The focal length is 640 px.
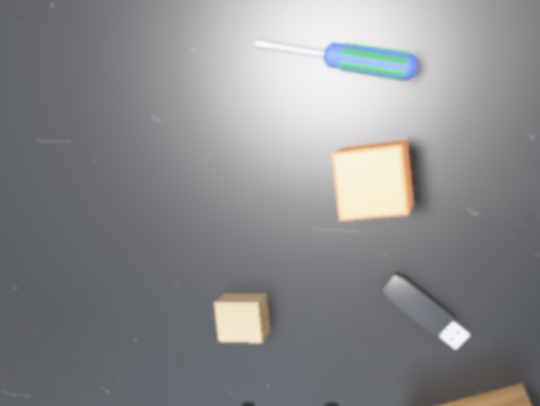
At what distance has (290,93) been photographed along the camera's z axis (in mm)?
368

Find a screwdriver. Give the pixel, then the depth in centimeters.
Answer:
(356, 59), 34.0 centimeters

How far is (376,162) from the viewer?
325 mm

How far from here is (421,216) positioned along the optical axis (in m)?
0.359

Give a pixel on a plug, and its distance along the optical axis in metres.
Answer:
[424,309], 0.359 metres

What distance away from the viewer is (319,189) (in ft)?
1.222

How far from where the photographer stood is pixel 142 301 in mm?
420

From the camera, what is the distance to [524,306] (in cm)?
35.1

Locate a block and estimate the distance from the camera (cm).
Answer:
(373, 180), 32.7 cm

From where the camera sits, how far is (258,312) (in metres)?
0.377

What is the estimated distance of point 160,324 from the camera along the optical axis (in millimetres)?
419
